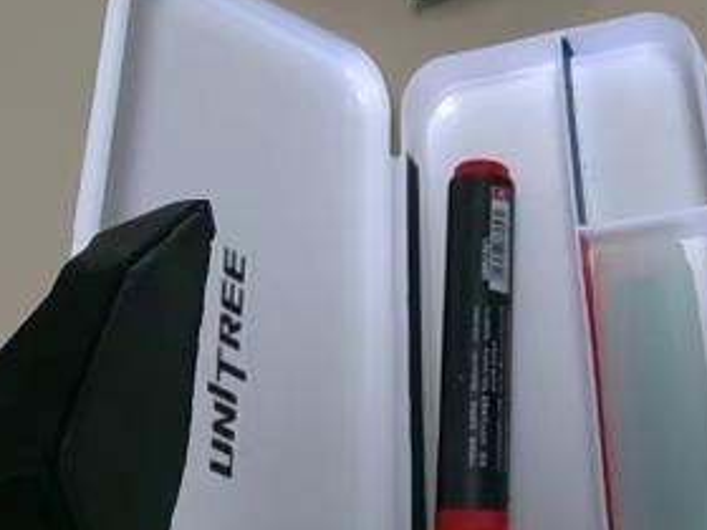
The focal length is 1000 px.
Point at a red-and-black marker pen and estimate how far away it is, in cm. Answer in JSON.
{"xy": [475, 389], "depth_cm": 24.6}
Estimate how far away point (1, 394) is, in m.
0.09
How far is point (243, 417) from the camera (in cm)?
22.7
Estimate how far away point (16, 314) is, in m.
0.33
